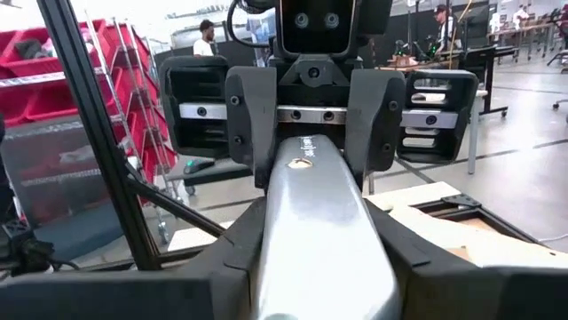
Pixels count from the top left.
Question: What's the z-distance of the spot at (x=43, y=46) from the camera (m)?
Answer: approximately 1.812 m

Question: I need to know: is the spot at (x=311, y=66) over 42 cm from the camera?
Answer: nope

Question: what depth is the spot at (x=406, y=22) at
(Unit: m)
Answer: approximately 4.009 m

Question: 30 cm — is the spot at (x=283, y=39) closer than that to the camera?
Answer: yep

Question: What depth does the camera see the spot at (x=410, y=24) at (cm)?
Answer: approximately 396.5 cm

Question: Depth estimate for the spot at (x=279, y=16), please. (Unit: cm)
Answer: approximately 17.8 cm

